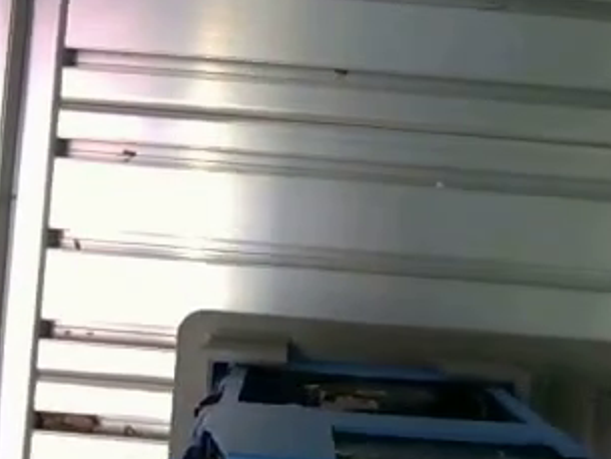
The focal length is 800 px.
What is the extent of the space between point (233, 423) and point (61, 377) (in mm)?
162

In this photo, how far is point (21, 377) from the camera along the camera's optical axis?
34.8 cm

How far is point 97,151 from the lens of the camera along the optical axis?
0.355 metres

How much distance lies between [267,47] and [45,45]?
0.098 m

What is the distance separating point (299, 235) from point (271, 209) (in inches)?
0.66

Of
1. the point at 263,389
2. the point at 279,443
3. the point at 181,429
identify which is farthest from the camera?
the point at 181,429

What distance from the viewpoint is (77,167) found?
0.348 meters

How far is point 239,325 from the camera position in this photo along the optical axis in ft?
1.134

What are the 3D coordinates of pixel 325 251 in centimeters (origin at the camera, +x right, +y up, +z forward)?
(0.9, -1.0, 35.0)

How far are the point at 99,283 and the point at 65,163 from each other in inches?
2.16

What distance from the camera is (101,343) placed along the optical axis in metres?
0.350

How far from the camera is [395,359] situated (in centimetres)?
34.5

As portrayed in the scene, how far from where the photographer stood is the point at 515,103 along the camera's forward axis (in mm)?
350

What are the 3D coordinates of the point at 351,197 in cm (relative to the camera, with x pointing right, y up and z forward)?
(2.0, 1.4, 35.0)

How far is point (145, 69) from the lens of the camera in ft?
1.153

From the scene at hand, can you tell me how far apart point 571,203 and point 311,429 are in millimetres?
188

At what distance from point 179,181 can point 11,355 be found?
10.6cm

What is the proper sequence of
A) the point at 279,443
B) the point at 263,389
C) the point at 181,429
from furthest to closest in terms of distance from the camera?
the point at 181,429 → the point at 263,389 → the point at 279,443

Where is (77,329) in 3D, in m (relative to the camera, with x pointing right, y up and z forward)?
(-0.101, -0.044, 0.350)

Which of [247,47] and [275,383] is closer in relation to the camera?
[275,383]

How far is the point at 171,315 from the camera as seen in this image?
34.9cm

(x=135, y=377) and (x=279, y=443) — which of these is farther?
(x=135, y=377)

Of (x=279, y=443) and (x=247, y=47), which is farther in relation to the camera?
(x=247, y=47)
